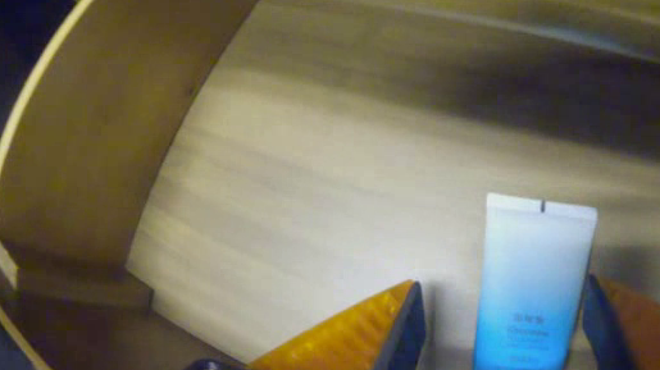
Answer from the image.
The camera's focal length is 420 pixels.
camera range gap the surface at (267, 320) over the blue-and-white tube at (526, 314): 88mm
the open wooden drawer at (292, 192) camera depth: 217mm
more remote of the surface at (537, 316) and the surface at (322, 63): The surface at (322, 63)
